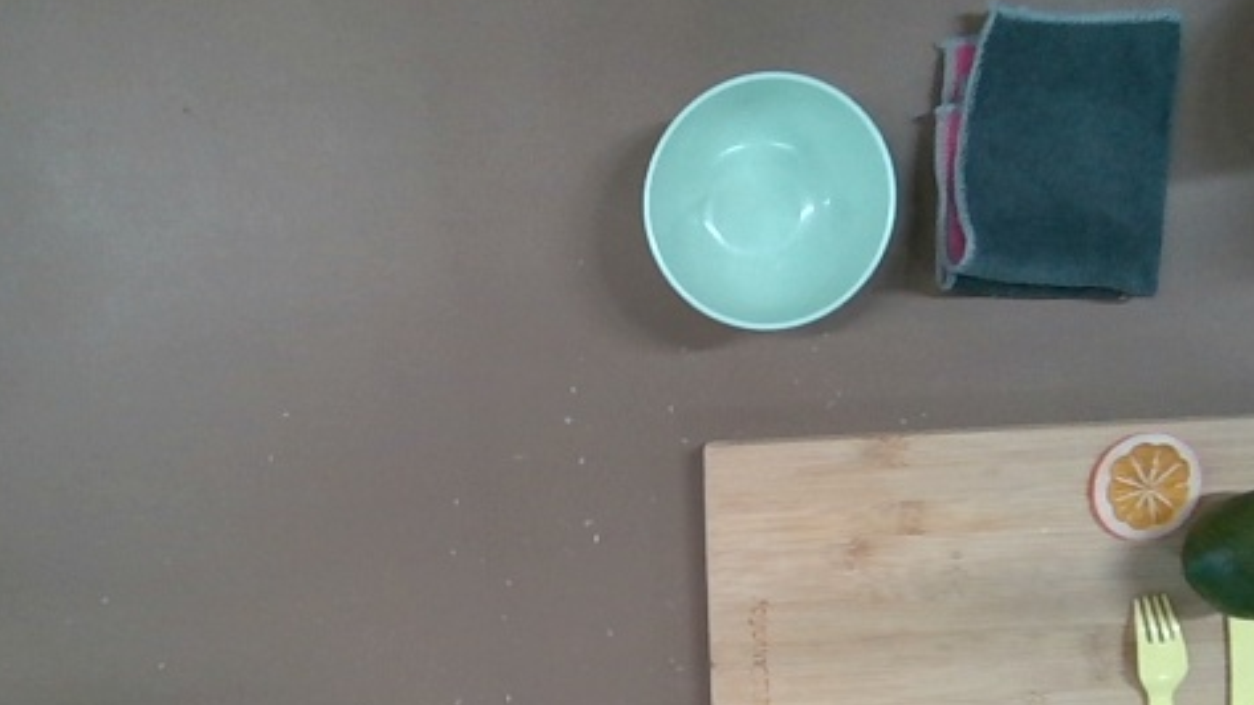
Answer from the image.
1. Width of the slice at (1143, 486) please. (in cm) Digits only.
5.7
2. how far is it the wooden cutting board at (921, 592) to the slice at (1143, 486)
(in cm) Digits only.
12.8
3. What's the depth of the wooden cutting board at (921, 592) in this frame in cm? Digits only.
56.2
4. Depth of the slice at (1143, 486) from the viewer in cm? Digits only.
54.2
